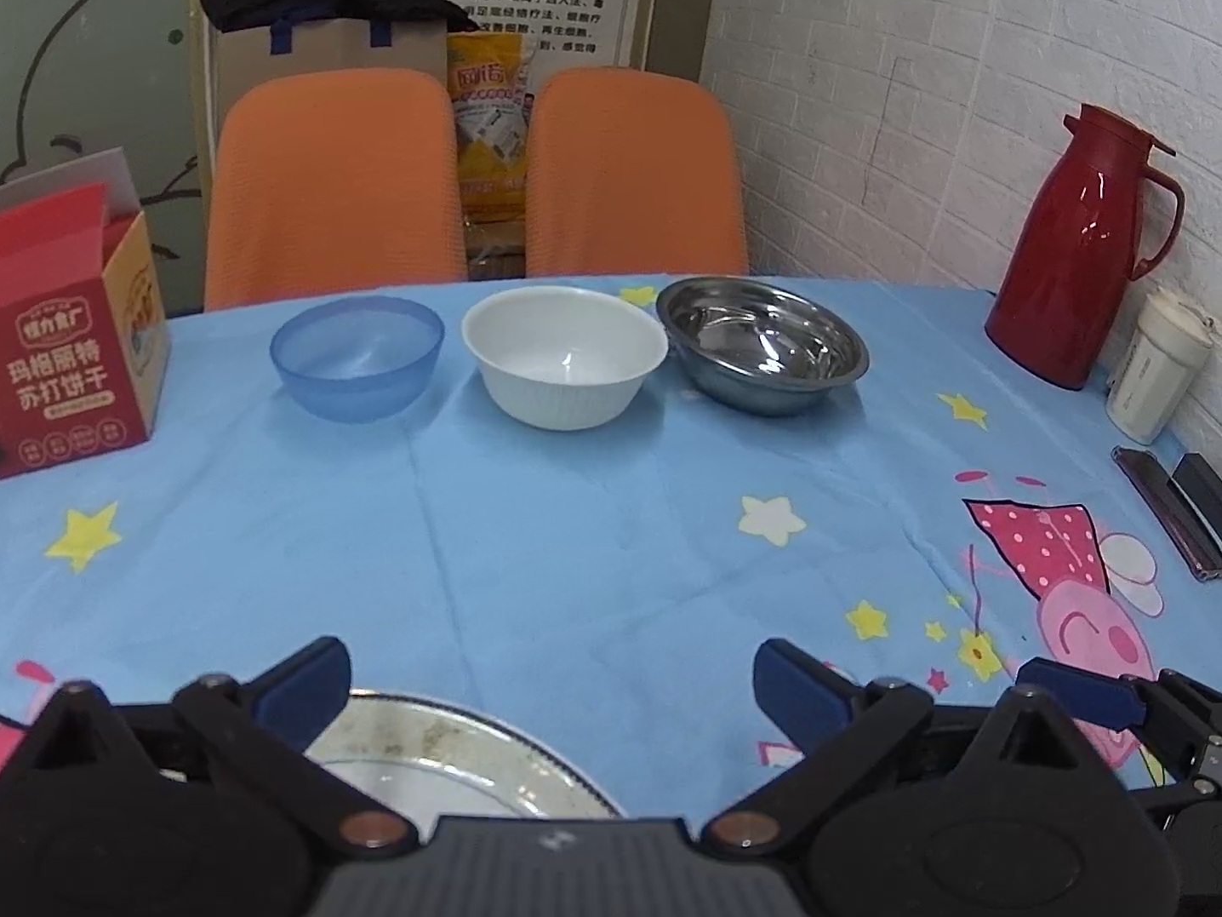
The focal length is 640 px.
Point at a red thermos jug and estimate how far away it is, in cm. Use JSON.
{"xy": [1075, 255], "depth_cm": 44.0}
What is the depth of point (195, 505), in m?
0.287
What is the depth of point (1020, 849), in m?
0.046
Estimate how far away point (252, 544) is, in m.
0.274
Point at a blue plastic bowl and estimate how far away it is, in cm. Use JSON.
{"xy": [351, 359], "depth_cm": 38.6}
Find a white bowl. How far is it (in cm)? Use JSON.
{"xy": [564, 359], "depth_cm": 40.0}
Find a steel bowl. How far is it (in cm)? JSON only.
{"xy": [767, 352], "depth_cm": 42.1}
